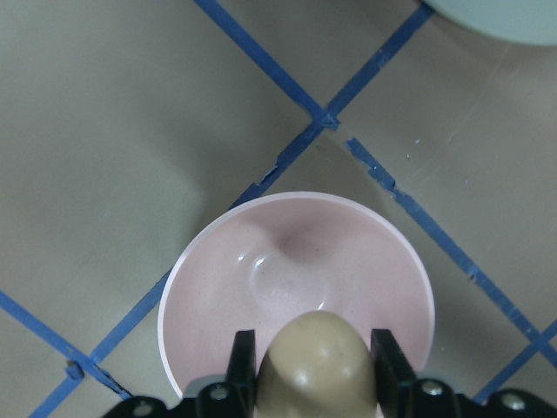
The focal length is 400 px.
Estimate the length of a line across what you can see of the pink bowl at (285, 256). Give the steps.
Actual size ≈ 14.3 cm
Edges: (160, 303), (425, 272)
Size in the image = sqrt((425 - 160)^2 + (303 - 272)^2) = 267 px
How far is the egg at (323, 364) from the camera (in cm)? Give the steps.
Actual size ≈ 4.0 cm
Edges: (261, 364), (372, 364)
Size in the image = 372 - 261 = 111 px
Depth = focal length * actual size / size in the image = 400 * 4.0 / 111 = 14.4 cm
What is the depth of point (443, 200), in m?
0.283
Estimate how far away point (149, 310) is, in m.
0.280
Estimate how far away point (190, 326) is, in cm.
23.9
